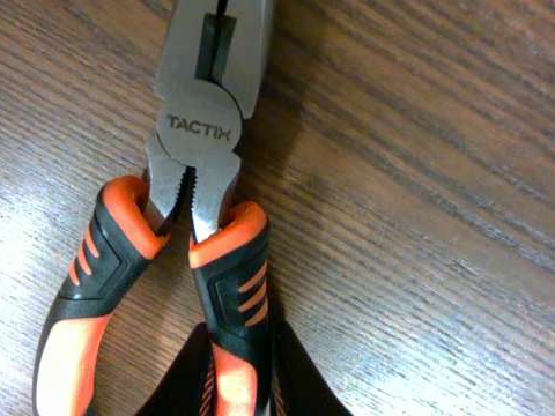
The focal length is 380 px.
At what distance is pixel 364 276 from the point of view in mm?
92

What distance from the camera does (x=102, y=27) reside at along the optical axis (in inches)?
3.09

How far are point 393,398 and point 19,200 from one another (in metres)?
0.111

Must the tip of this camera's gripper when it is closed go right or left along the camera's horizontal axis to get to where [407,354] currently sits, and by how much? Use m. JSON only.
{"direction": "right", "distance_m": 0.042}

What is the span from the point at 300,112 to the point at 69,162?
2.23 inches

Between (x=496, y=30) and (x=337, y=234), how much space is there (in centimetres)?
5.1

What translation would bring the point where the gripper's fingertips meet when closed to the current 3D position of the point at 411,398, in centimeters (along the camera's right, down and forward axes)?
(4.4, 1.6, 0.6)

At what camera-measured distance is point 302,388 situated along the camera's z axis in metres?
0.061

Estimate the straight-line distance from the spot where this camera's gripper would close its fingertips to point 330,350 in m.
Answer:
0.023

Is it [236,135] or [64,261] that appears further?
[64,261]

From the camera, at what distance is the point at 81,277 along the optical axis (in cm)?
7.6

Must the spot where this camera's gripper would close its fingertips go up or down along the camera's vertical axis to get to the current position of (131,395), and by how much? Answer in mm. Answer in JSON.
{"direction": "down", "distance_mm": 22}

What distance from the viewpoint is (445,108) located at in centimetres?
8.0

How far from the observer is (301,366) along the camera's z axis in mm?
69

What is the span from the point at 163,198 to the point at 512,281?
80 millimetres

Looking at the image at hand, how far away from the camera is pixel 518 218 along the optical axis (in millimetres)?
85

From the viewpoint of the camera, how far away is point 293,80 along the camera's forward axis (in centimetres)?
7.9

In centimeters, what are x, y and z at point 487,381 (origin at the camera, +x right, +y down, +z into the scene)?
(5.2, 4.4, 9.8)

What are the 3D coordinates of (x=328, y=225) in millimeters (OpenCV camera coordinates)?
(12, 4, 88)

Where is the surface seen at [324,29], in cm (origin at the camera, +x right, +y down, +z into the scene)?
(0.9, -3.6, 7.6)

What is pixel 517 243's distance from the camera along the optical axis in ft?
0.285

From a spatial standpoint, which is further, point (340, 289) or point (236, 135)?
point (340, 289)

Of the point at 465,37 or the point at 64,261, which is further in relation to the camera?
the point at 64,261

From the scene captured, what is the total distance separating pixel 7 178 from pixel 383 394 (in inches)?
4.44

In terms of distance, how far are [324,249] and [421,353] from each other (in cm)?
3.7
